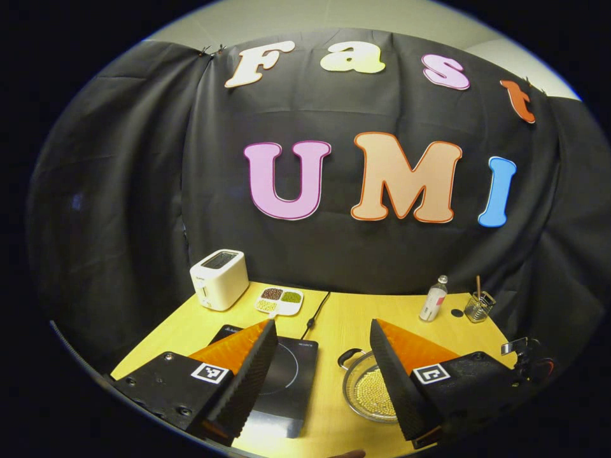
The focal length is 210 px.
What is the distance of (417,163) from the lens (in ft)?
1.648

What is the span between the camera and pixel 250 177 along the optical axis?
2.207 feet

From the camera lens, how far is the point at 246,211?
72.0 cm

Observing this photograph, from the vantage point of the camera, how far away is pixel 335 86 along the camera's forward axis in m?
0.495

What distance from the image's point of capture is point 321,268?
27.91 inches

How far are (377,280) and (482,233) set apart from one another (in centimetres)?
43.3

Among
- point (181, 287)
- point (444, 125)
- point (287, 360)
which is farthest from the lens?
point (181, 287)

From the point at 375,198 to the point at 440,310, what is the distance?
50.3 centimetres

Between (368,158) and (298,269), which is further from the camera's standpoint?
(298,269)

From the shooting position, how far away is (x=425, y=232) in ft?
1.854

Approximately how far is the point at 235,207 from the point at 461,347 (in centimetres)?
93.1

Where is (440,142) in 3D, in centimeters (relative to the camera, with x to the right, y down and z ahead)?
(39.5, -29.9, 45.7)

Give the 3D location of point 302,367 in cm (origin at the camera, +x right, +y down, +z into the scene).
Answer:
(-1.6, 35.0, 35.3)

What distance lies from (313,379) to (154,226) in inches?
31.99

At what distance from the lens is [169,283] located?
734 millimetres

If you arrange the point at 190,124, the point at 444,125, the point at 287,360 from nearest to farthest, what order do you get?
the point at 287,360
the point at 444,125
the point at 190,124

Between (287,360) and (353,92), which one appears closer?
(287,360)

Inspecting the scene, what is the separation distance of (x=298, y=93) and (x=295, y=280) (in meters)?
0.767

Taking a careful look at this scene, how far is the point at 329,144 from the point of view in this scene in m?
0.563

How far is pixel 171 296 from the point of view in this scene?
737mm

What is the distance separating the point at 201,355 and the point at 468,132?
780 millimetres

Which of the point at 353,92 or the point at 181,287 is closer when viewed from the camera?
the point at 353,92

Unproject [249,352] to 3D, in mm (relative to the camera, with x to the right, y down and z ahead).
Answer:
(-35, 82, 96)
